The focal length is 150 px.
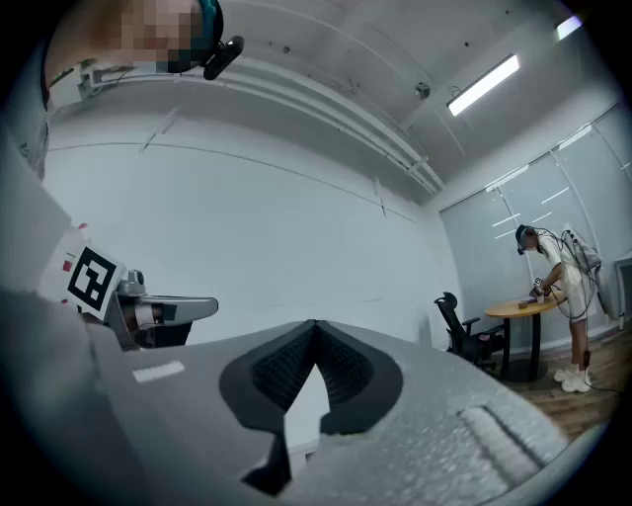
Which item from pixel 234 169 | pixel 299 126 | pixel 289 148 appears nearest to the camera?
pixel 234 169

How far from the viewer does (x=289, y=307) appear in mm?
858

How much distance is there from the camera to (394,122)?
4.793 ft

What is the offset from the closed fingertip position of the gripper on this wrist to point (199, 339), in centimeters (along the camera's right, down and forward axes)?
(-59.0, 40.2, 47.4)

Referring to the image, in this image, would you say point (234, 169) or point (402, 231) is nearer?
point (234, 169)

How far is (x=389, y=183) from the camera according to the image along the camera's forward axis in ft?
6.622

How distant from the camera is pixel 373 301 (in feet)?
3.831

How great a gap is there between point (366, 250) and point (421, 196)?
6.739 feet

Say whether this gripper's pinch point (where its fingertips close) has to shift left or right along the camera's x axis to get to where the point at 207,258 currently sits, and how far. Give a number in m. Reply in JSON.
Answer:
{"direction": "left", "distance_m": 0.597}

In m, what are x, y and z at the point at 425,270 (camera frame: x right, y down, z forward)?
(1.456, 0.268, 1.748)

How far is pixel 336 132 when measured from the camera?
1811 mm

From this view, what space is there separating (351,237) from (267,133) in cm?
128.2

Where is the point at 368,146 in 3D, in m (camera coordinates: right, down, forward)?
(0.864, -1.723, 2.122)

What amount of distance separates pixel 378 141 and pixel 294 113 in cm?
114.6

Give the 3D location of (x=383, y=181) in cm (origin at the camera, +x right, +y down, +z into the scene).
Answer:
(96.3, -99.7, 194.2)

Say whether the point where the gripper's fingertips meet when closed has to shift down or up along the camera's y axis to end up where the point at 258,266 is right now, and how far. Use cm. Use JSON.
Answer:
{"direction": "down", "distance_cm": 4.1}

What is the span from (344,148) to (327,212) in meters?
1.190

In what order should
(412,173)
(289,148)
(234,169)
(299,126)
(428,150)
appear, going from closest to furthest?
(234,169)
(289,148)
(299,126)
(412,173)
(428,150)

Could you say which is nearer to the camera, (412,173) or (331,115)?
(331,115)

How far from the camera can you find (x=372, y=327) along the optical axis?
1.084 meters

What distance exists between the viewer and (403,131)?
156.8cm

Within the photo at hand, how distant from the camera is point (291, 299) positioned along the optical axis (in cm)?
87.9

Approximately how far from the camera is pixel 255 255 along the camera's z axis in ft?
2.810

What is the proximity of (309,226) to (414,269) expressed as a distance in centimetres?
139.1

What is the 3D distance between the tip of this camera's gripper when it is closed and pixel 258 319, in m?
0.794

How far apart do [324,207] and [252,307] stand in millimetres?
931

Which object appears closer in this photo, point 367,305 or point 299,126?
point 367,305
